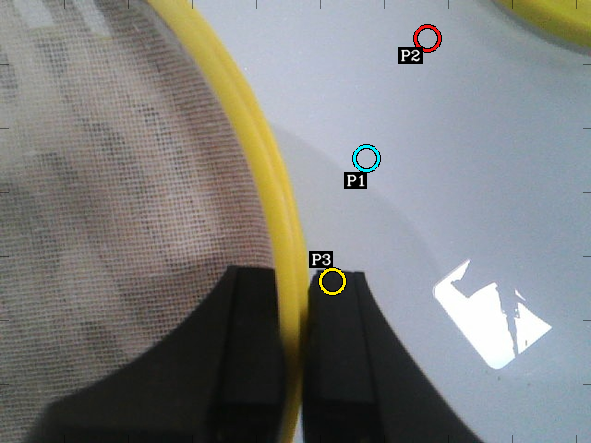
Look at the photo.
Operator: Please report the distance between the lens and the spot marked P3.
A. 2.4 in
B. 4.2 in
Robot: B.
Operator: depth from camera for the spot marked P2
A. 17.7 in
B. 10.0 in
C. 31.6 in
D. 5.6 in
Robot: B.
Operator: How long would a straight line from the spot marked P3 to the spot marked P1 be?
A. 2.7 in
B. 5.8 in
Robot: B.
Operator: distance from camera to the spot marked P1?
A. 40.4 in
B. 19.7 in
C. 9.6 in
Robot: C.
